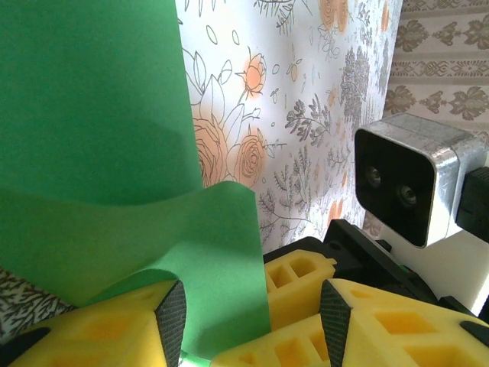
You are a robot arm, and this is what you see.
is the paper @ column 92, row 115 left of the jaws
yes

